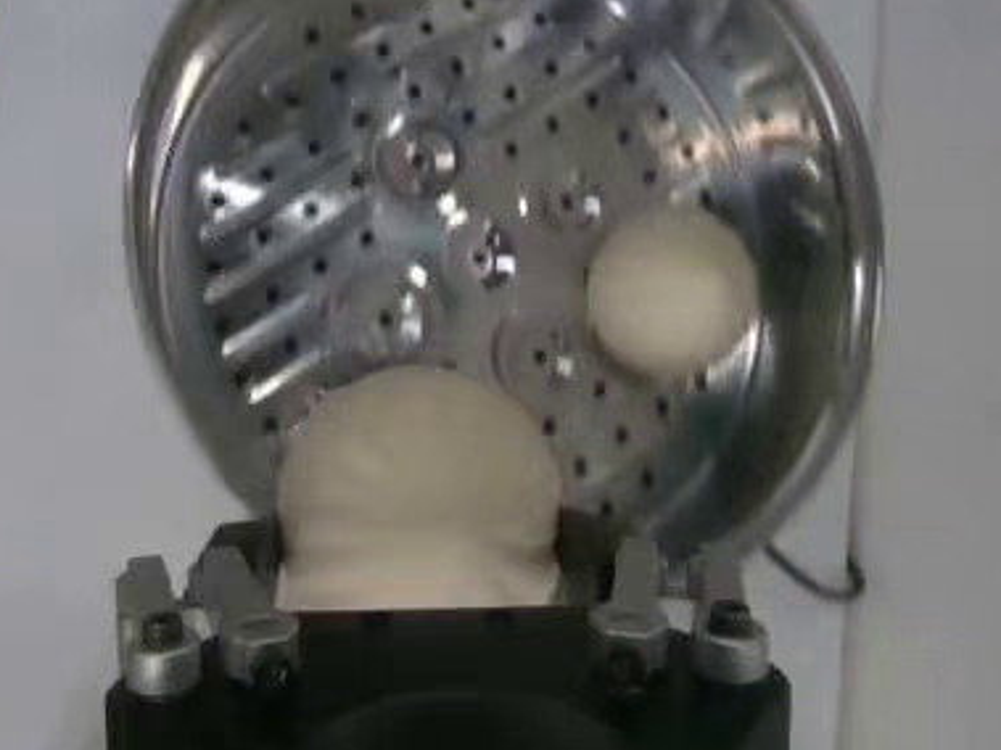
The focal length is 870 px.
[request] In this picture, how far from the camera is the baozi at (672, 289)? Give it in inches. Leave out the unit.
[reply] 14.6
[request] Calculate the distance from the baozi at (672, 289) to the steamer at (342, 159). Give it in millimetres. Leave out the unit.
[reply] 155
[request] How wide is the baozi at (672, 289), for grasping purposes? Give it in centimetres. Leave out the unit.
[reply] 7.3
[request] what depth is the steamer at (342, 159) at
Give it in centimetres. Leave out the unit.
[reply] 39.1
